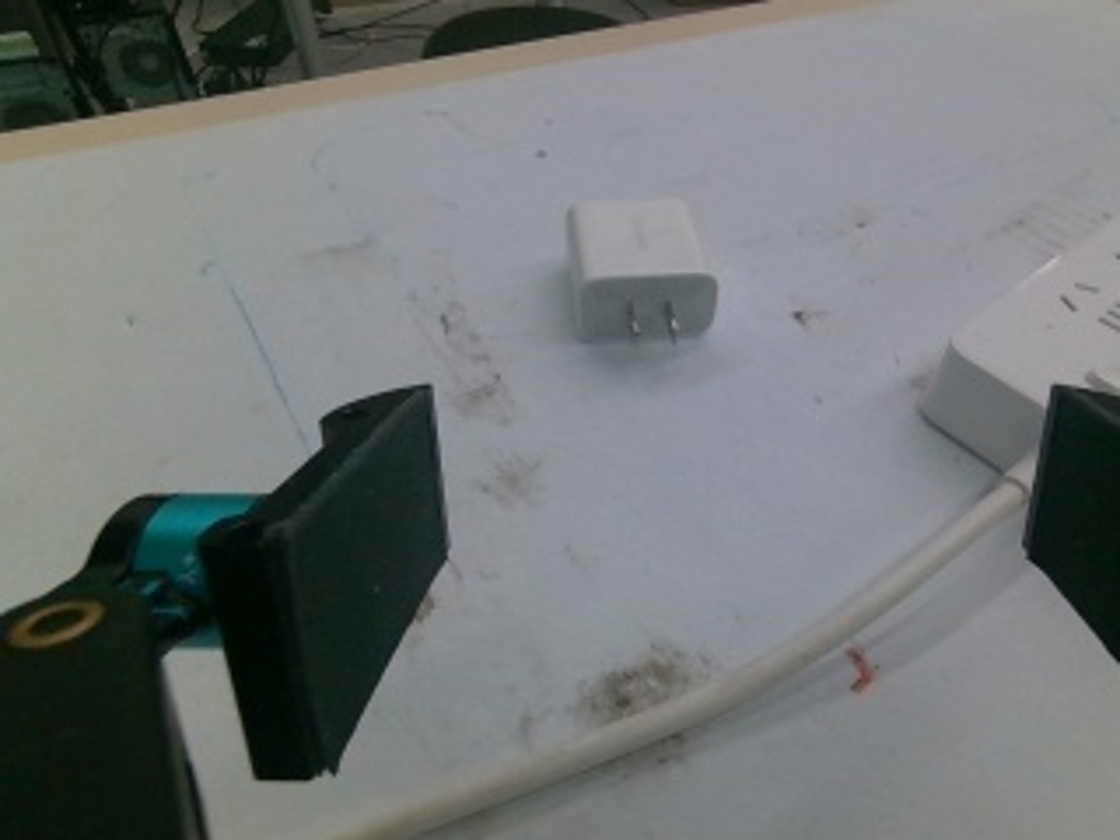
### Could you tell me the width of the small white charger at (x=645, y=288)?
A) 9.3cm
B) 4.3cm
B

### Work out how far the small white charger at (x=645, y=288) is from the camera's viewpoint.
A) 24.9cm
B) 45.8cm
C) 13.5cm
A

